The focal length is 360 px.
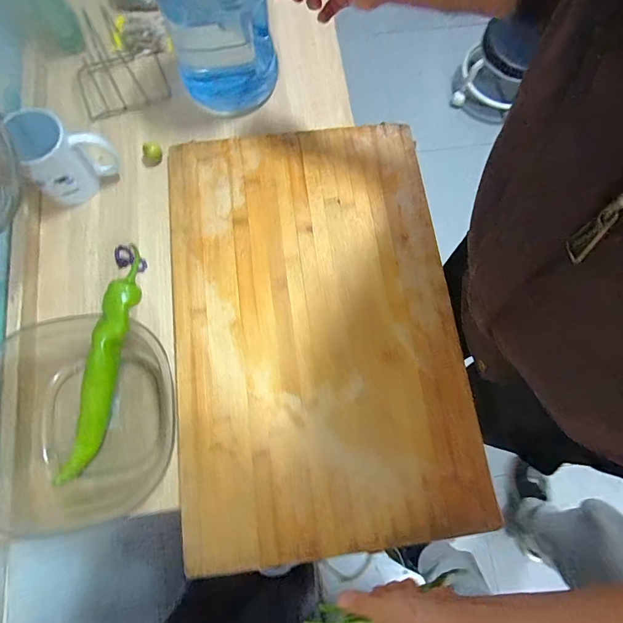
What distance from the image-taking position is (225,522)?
41.2 cm

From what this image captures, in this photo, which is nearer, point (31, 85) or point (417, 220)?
point (417, 220)

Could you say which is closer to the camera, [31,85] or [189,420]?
[189,420]

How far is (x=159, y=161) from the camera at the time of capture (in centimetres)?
54.1

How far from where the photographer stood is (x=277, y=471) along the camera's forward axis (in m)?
0.428

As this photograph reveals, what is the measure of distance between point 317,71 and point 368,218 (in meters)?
0.340

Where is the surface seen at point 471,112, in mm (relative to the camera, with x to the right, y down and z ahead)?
(627, -779, 1418)

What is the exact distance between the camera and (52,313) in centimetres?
47.1

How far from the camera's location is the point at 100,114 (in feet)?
1.816

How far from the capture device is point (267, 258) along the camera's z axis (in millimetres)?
490

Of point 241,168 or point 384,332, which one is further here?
point 241,168

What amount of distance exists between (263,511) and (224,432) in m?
0.100

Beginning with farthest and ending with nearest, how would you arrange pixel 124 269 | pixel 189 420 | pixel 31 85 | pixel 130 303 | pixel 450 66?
pixel 450 66 → pixel 31 85 → pixel 124 269 → pixel 189 420 → pixel 130 303

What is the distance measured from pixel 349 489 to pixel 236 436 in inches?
5.85

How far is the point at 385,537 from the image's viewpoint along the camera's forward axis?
1.346 feet

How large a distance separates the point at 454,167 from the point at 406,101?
1.064 feet

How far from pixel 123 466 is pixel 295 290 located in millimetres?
301

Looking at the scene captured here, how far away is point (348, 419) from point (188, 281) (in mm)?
275

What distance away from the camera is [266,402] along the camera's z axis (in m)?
0.442

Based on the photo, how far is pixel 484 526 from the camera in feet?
1.345

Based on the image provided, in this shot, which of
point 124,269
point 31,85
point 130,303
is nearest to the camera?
point 130,303

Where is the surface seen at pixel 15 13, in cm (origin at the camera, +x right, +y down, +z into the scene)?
(-41.6, -41.9, 50.9)

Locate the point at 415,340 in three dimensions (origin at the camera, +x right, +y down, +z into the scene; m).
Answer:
(0.135, 0.038, 0.470)
